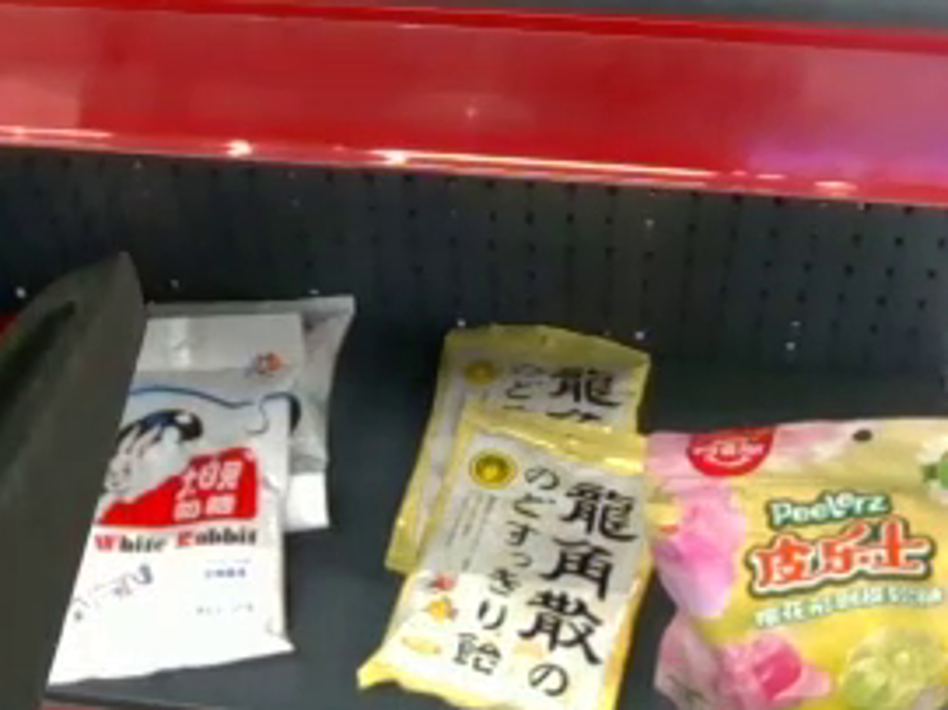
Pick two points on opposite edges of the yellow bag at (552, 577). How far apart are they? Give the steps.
Real size ≈ 12.2 cm
Endpoints: (423, 540), (638, 602)
Size in the image = √((638 − 423)² + (602 − 540)²) = 224 px
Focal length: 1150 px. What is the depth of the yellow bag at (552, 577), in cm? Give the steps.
Depth = focal length × real size ÷ size in the image = 1150 × 12.2 ÷ 224 = 62.6 cm
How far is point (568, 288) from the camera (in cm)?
75.2
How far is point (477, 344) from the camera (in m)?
0.758
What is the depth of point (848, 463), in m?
0.476
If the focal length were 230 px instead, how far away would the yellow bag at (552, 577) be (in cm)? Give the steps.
Depth = focal length × real size ÷ size in the image = 230 × 12.2 ÷ 224 = 12.5 cm
